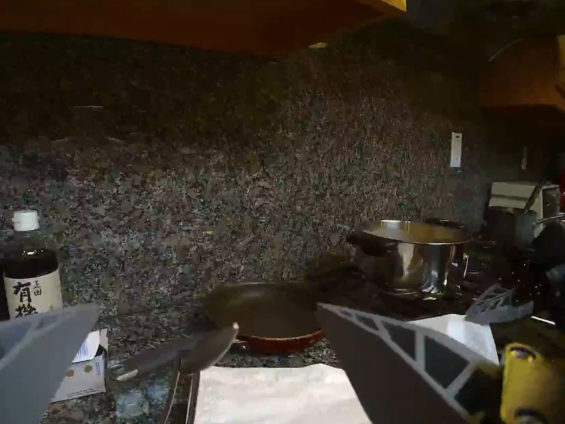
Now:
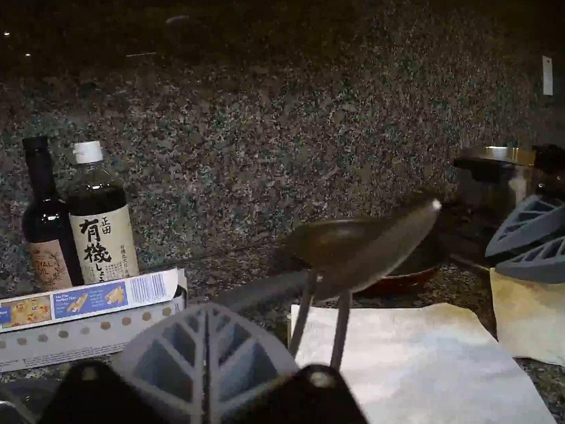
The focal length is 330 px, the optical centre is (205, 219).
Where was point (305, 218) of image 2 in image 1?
[224, 279]
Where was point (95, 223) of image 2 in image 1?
[27, 285]
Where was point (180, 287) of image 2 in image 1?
[101, 347]
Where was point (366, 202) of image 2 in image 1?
[278, 265]
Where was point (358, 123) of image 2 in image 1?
[272, 198]
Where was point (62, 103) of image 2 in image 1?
[6, 169]
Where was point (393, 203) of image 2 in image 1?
[303, 266]
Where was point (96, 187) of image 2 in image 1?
[30, 253]
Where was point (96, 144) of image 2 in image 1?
[33, 214]
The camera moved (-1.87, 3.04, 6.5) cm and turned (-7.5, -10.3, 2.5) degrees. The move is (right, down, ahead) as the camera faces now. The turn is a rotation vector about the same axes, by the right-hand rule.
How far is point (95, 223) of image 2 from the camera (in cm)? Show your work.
In image 1: (27, 285)
Lens distortion: too large to triangulate
Depth by eye ≈ 35.7 cm
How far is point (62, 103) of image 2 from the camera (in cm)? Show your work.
In image 1: (6, 169)
Lens distortion: too large to triangulate
Depth by eye ≈ 41.9 cm
